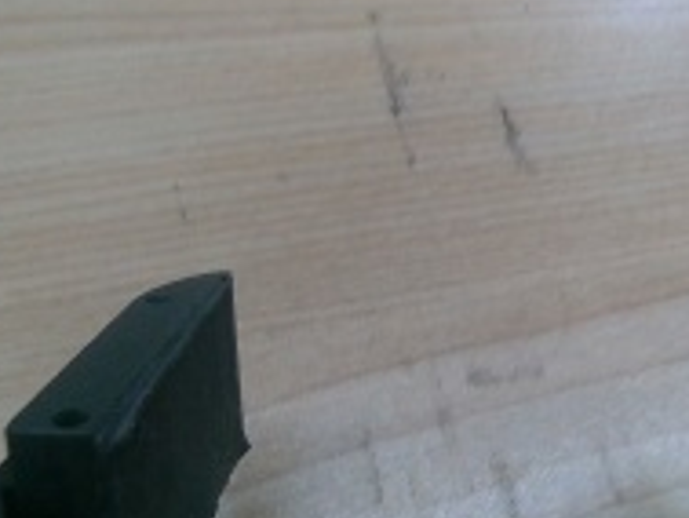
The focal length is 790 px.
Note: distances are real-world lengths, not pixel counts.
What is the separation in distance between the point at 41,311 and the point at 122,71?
0.178 ft

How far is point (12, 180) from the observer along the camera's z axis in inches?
5.90

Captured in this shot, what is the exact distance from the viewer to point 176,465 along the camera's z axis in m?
0.08

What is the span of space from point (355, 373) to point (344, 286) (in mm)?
16

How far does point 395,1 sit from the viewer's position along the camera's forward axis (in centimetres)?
17.4

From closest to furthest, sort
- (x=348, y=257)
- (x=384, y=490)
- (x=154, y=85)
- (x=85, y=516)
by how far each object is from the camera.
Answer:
(x=85, y=516)
(x=384, y=490)
(x=348, y=257)
(x=154, y=85)

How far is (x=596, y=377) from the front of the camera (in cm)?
12.6

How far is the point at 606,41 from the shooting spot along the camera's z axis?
0.545 ft

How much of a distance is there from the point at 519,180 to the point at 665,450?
0.06m

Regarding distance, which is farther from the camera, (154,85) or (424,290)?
(154,85)

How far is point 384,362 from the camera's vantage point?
128mm

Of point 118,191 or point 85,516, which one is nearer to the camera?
point 85,516

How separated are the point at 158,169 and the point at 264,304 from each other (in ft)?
0.12

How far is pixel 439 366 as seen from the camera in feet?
0.42

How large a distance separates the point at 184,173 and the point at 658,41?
0.339 ft

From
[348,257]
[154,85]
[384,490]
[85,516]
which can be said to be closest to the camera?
[85,516]

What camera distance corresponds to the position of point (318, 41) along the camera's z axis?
167 mm

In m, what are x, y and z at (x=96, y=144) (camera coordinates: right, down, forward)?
(-0.046, -0.021, 0.154)

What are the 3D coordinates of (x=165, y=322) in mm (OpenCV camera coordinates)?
(-18, 7, 85)

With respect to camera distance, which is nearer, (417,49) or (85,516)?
(85,516)

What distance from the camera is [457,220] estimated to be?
5.63 inches

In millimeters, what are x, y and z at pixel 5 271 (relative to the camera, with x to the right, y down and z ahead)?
(-57, 2, 140)

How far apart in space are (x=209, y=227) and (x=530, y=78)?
7.2 cm
